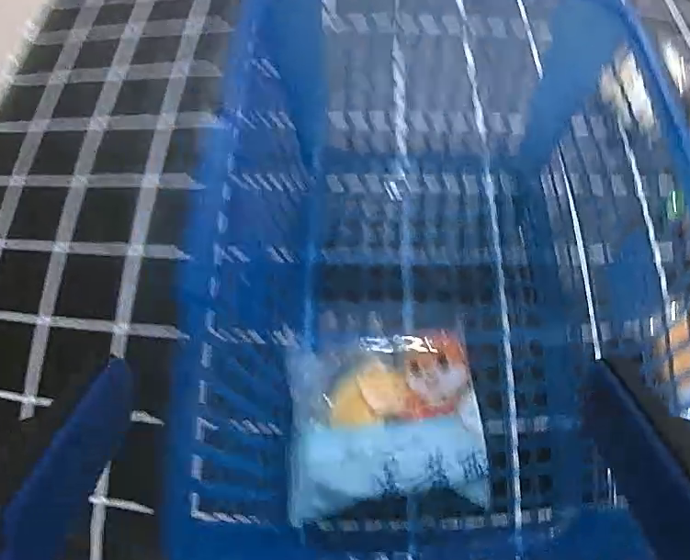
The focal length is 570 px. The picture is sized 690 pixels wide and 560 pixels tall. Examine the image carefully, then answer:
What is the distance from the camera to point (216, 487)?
15.2 centimetres

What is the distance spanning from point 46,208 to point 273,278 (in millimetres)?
179

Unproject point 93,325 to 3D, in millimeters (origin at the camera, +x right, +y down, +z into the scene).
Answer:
(-138, 28, 288)

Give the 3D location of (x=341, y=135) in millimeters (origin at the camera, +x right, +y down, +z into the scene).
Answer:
(-2, -85, 323)

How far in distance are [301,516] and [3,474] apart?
0.575 ft

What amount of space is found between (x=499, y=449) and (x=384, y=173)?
0.17m

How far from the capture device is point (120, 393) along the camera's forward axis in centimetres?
10.4

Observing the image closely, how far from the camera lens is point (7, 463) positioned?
2.84 inches

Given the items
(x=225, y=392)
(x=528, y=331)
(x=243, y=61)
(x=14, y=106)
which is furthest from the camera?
(x=14, y=106)

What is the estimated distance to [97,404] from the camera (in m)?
0.10

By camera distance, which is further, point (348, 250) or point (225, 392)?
point (348, 250)

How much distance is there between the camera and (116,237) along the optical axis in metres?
0.31

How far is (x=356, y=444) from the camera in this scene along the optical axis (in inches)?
9.07

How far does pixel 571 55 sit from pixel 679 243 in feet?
0.38

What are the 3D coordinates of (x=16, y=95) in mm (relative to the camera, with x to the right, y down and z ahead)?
(-251, -131, 358)

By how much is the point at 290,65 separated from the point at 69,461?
211 millimetres

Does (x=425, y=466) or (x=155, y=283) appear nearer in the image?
(x=425, y=466)

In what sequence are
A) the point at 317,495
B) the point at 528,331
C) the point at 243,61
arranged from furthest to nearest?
the point at 528,331
the point at 317,495
the point at 243,61

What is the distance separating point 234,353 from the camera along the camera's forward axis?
0.18m

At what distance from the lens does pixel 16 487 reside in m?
0.07

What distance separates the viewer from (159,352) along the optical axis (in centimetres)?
28.3

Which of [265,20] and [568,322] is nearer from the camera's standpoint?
[265,20]

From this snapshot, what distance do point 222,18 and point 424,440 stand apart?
0.33 meters
